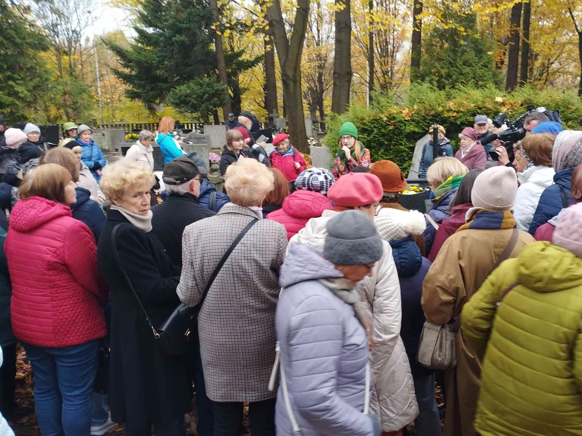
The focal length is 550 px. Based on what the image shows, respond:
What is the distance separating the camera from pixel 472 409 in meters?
3.22

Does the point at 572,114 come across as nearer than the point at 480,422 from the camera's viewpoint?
No

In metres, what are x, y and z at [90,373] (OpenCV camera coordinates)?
(-1.31, 1.02, 3.62)

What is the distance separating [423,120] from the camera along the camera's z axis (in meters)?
11.6

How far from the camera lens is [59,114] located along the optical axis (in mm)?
20083

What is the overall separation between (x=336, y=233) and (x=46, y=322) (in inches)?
83.4

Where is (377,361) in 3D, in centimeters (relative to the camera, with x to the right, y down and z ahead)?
(46, 76, 287)

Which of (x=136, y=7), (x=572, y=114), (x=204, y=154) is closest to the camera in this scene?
(x=572, y=114)

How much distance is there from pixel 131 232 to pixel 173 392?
1.04 meters

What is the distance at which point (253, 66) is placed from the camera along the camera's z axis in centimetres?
2691

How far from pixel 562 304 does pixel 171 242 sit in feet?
7.62

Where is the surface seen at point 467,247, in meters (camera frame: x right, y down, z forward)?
(0.99, 0.17, 3.04)

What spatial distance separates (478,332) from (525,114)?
185 inches

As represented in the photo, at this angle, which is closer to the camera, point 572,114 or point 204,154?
point 572,114

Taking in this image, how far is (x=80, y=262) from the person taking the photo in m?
3.36

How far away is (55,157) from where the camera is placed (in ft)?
14.3

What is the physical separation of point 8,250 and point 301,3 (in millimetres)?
11103

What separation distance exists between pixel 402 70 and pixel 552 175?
3400cm

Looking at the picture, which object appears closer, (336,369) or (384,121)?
(336,369)

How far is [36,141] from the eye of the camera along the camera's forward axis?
351 inches

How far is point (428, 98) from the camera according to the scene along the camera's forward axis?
38.1 feet

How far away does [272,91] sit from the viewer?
89.0ft

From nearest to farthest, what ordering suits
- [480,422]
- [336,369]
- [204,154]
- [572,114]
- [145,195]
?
[336,369], [480,422], [145,195], [572,114], [204,154]
